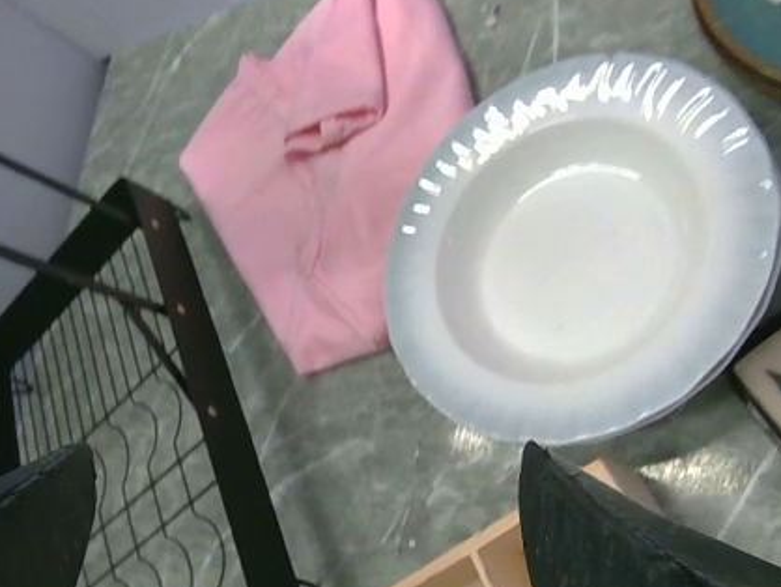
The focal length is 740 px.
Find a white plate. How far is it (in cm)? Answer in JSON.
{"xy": [585, 253], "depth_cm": 39.9}
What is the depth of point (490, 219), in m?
0.43
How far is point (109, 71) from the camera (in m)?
0.83
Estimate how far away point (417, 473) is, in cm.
45.9
